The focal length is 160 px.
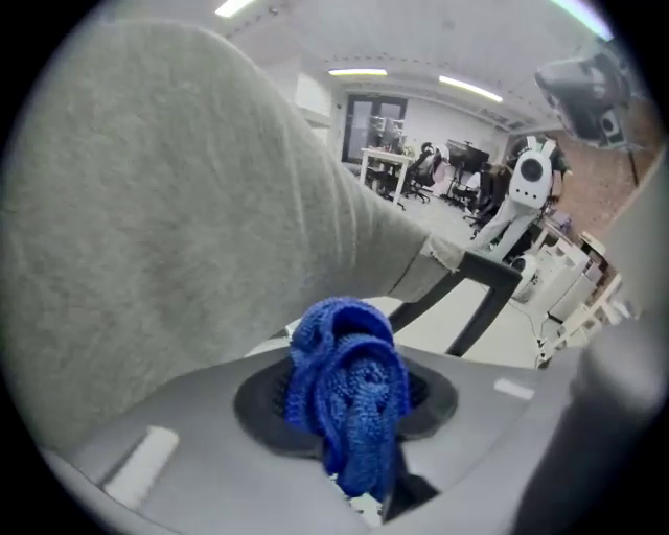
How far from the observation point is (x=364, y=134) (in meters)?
4.20

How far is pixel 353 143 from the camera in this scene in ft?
14.76

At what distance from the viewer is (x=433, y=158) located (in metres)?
2.42

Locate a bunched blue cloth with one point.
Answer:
(350, 393)
